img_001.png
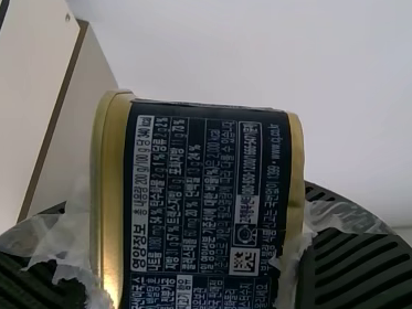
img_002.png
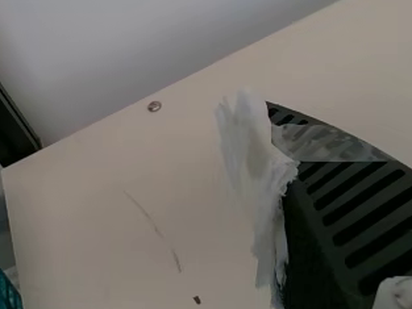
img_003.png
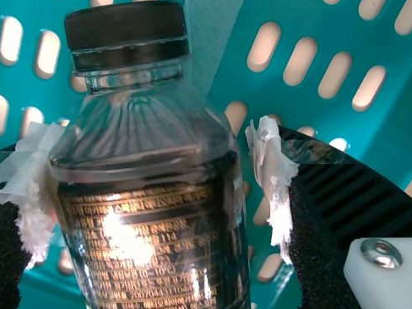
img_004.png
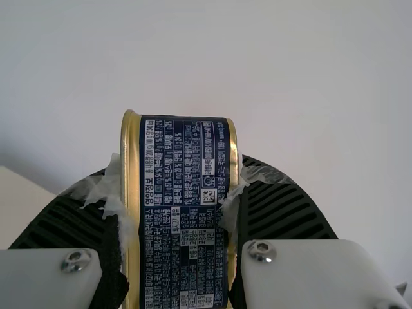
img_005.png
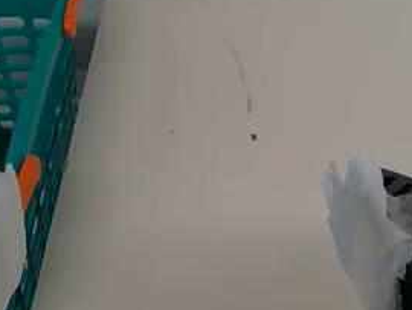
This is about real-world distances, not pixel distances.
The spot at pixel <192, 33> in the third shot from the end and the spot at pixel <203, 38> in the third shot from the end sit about 0.5 cm from each other.
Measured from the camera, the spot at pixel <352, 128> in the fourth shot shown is 51.6 cm away.
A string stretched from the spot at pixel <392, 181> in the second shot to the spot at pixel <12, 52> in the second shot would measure 46.7 cm.
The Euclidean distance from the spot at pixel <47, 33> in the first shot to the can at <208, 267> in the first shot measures 79.0 cm.
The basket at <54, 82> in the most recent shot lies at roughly 38.2 cm from the camera.
